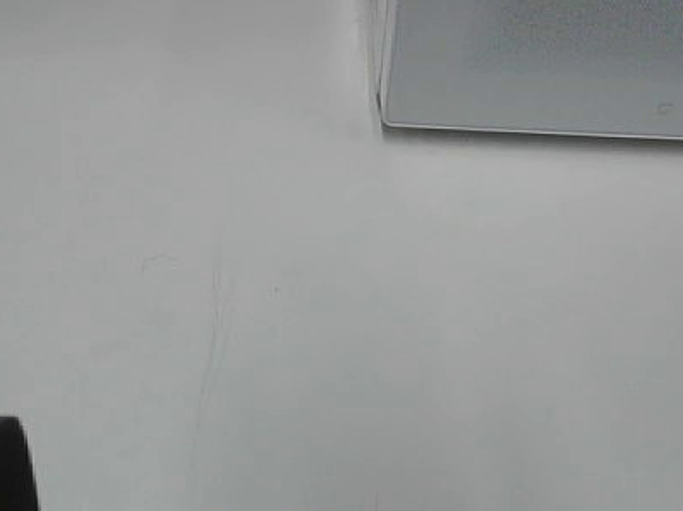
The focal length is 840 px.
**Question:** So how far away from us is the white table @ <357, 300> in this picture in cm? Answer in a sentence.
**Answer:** The depth of the white table @ <357, 300> is 46.1 cm.

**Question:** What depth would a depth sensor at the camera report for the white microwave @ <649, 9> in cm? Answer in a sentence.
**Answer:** The white microwave @ <649, 9> sits 46.6 cm from the camera.

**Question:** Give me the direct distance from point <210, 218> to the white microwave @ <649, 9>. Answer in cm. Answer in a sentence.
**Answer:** A straight line from point <210, 218> to the white microwave @ <649, 9> would be 27.5 cm long.

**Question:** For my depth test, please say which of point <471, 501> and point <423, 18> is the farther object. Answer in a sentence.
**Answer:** Of the two, point <471, 501> and point <423, 18>, the farther is point <423, 18>.

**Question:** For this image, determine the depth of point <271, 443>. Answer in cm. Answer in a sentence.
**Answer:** The estimated depth of point <271, 443> from the camera is 40.3 cm.

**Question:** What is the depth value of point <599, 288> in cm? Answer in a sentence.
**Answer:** The camera is separated from point <599, 288> by 46.8 cm.

